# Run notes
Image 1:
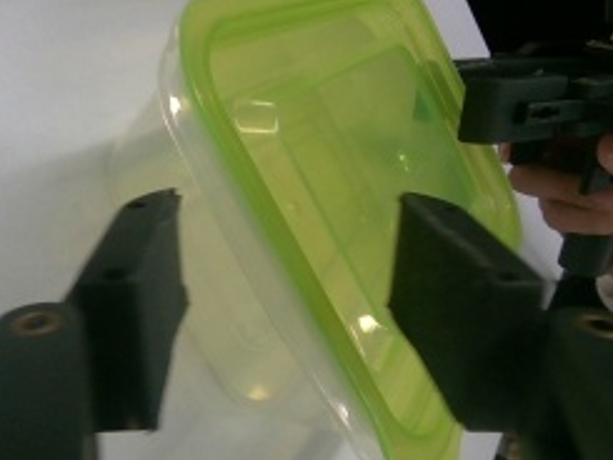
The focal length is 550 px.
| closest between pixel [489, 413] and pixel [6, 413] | Pixel [6, 413]. |
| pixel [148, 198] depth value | 4.0 in. |
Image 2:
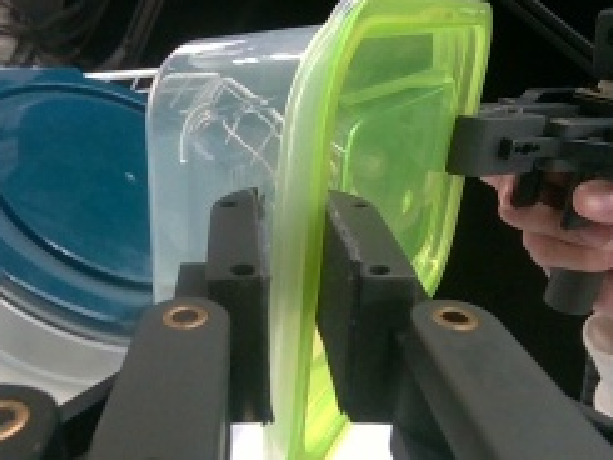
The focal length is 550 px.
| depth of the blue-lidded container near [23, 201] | 7.3 in. |
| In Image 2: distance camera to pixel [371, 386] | 3.5 in. |
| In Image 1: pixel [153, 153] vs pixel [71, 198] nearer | Pixel [71, 198]. |
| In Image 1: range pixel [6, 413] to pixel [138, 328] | 0.9 in. |
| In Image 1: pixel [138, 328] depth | 2.9 in. |
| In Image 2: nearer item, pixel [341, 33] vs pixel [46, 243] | Pixel [341, 33]. |
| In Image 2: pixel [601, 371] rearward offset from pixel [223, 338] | 11.1 in. |
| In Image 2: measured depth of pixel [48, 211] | 7.4 in. |
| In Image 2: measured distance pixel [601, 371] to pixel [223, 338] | 13.8 in. |
